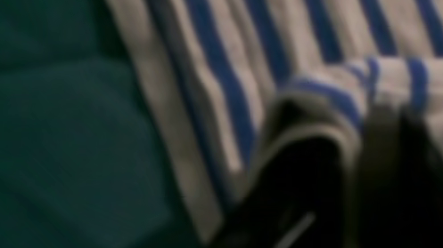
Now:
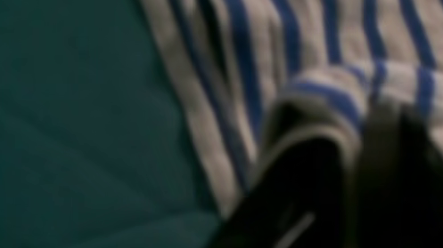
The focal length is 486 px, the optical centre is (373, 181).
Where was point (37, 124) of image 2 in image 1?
out of view
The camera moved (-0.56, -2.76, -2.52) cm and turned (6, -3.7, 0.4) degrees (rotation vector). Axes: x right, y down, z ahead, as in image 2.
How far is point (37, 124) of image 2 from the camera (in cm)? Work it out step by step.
Match in image 1: out of view, so can't triangulate
Estimated depth ≈ 15.2 cm
